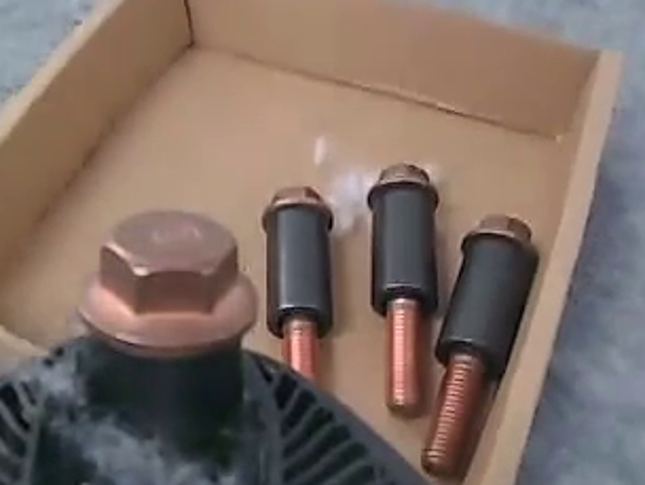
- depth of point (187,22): 33.4 centimetres
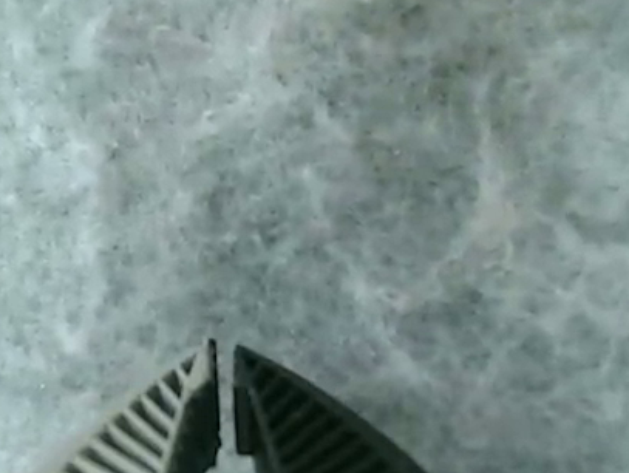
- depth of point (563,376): 12.5 centimetres
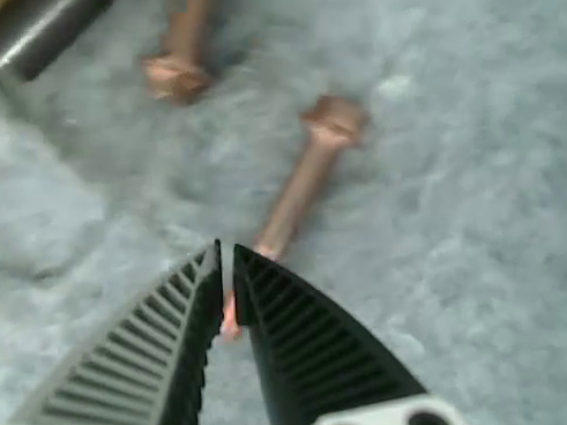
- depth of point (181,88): 15.9 centimetres
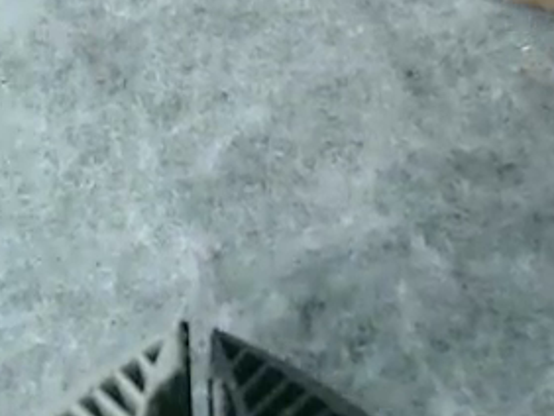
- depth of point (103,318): 16.1 centimetres
